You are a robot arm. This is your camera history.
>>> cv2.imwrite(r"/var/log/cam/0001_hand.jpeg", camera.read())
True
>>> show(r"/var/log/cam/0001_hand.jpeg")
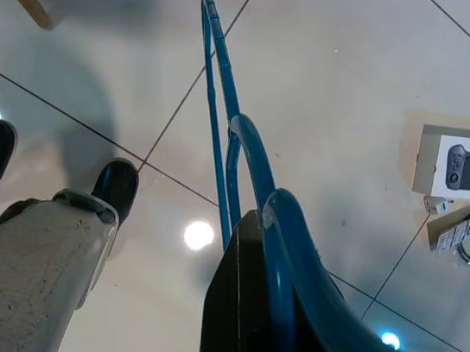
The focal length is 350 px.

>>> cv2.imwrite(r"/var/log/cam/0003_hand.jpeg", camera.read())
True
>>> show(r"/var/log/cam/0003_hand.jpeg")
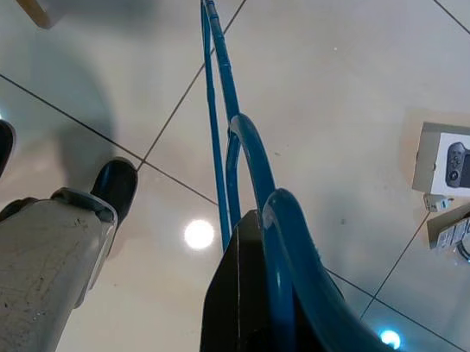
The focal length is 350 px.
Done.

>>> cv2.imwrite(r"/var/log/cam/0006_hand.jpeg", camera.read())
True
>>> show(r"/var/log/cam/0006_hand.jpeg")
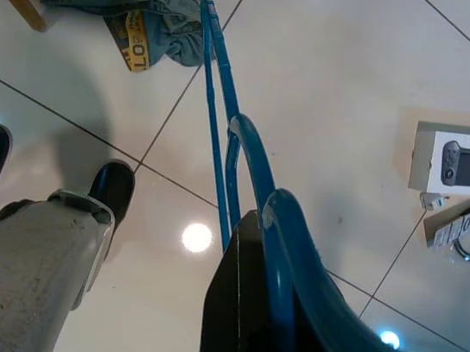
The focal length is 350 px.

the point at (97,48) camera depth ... 590 mm.
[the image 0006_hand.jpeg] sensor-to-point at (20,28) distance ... 564 mm.
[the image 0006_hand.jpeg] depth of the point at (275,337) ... 66 mm.
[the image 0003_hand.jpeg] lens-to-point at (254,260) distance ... 75 mm.
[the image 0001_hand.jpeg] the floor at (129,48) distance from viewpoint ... 598 mm.
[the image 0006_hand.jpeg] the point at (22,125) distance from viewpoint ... 591 mm.
